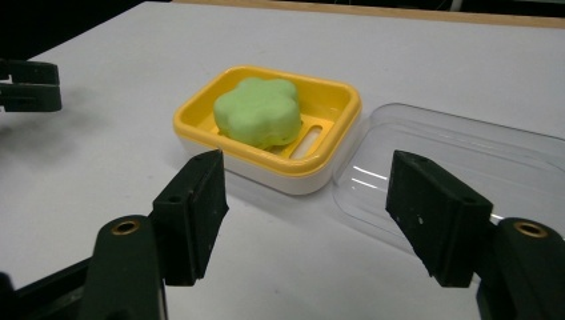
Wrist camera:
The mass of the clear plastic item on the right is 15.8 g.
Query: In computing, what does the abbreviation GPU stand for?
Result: Graphics processing unit
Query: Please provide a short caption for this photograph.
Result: Robot gripper facing a soap dish
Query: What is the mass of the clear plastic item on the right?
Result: 15.8 g
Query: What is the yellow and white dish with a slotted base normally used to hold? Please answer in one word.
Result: Soap
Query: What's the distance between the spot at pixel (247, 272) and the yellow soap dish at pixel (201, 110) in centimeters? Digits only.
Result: 13.8
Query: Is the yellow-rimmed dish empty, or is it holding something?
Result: The dish is holding a green, flower-shaped object.
